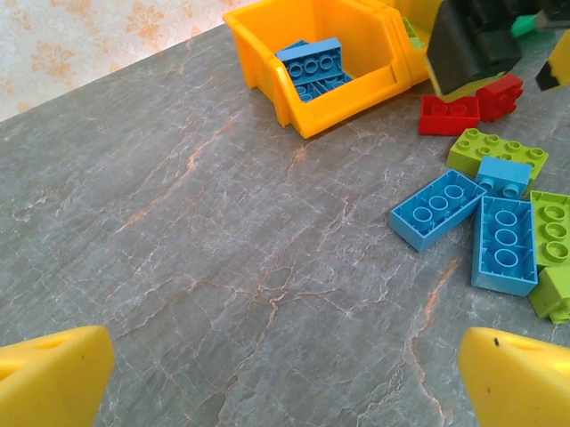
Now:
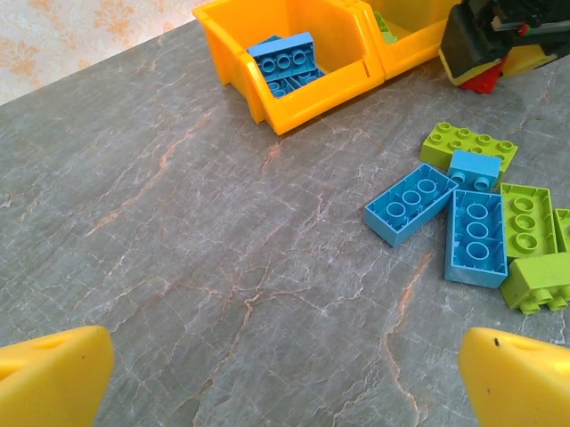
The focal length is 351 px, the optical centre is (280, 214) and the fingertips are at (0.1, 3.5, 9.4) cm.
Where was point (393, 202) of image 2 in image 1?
[420, 207]
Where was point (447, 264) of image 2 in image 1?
[474, 270]
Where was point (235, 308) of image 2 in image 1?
[261, 307]
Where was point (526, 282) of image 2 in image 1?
[557, 291]
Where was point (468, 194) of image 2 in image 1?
[496, 201]
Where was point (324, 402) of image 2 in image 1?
[348, 403]
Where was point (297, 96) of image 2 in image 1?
[324, 100]
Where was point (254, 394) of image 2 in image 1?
[278, 392]
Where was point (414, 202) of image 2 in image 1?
[441, 207]
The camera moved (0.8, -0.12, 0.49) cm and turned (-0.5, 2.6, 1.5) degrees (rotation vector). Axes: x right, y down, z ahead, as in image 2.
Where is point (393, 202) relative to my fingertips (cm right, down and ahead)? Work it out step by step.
In image 1: (420, 207)
Lens distortion: small
With the camera's turn undone = (420, 207) rotated by (0.5, -2.6, -1.5) degrees = (402, 201)
Shift in x = 402 − 393 = 9 px, too small to triangulate
Depth ≈ 25.2 cm
Right of the camera = (x − centre x) × depth / focal length = (393 − 280) × 25.2 / 351 = 8.1 cm
Down from the camera = (y − centre y) × depth / focal length = (202 − 214) × 25.2 / 351 = -0.9 cm
From the fingertips = (right, down, depth) − fingertips = (8.1, -0.9, 25.2) − (0.1, 3.5, 9.4) = (8.0, -4.4, 15.8) cm
If I closed now, would that point be between the fingertips? no
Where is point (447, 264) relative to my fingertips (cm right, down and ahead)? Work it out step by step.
In image 1: (474, 270)
Lens distortion: small
With the camera's turn undone = (474, 270) rotated by (0.5, -2.6, -1.5) degrees = (455, 261)
Shift in x = 455 − 447 = 8 px, too small to triangulate
Depth ≈ 22.7 cm
Right of the camera = (x − centre x) × depth / focal length = (447 − 280) × 22.7 / 351 = 10.8 cm
Down from the camera = (y − centre y) × depth / focal length = (264 − 214) × 22.7 / 351 = 3.2 cm
From the fingertips = (right, down, depth) − fingertips = (10.8, 3.2, 22.7) − (0.1, 3.5, 9.4) = (10.7, -0.3, 13.3) cm
If I closed now, would that point be between the fingertips? no
